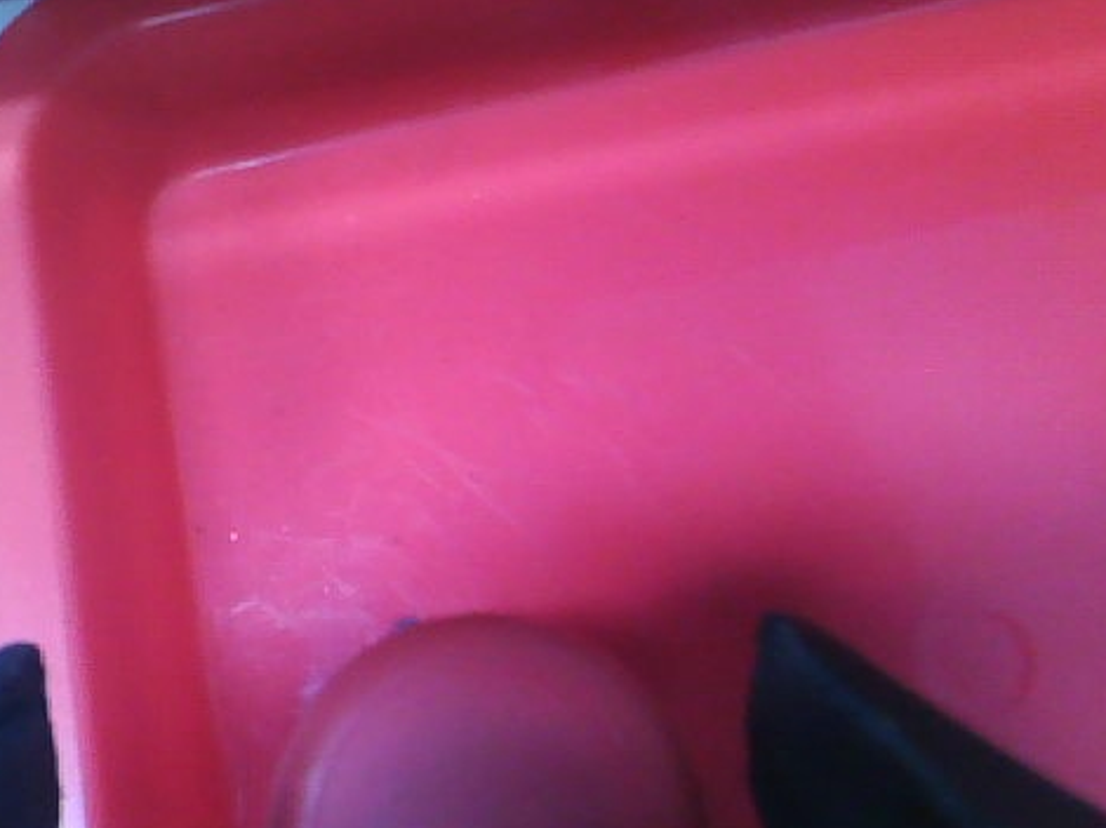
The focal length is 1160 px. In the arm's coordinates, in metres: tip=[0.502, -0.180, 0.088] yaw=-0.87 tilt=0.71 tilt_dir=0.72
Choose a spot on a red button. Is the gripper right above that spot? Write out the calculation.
Red button: pixel (485, 808)
Where the gripper would land: (420, 721)
Offset right in the picture ≈ 0.006 m
Offset up in the picture ≈ -0.009 m
Picture right, in the arm's axes = (cos(yaw), sin(yaw)) = (cos(-0.87), sin(-0.87)) = (0.645, -0.764)
Picture up, in the arm's axes = (-sin(yaw), cos(yaw)) = (0.764, 0.645)
Move = offset right · picture right + offset up · picture up = 0.006 · (0.645, -0.764) + (-0.009) · (0.764, 0.645) = (-0.003, -0.010) m
Target = tip + move = (0.502, -0.180) + (-0.003, -0.010) = (0.499, -0.190) m
Length of the move = √((-0.003)² + (-0.010)²) = 0.010 m
Lined up (within 0.02 m)? 0.010 < 0.02, so yes
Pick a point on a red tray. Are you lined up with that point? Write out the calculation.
Red tray: pixel (634, 316)
Where the gripper would land: (420, 721)
Offset right in the picture ≈ 0.035 m
Offset up in the picture ≈ 0.068 m
Picture right, in the arm's axes = (cos(yaw), sin(yaw)) = (cos(-0.87), sin(-0.87)) = (0.645, -0.764)
Picture up, in the arm's axes = (-sin(yaw), cos(yaw)) = (0.764, 0.645)
Move = offset right · picture right + offset up · picture up = 0.035 · (0.645, -0.764) + 0.068 · (0.764, 0.645) = (0.075, 0.017) m
Target = tip + move = (0.502, -0.180) + (0.075, 0.017) = (0.577, -0.163) m
Length of the move = √(0.075² + 0.017²) = 0.077 m
Lined up (within 0.02 m)? 0.077 ≥ 0.02, so no
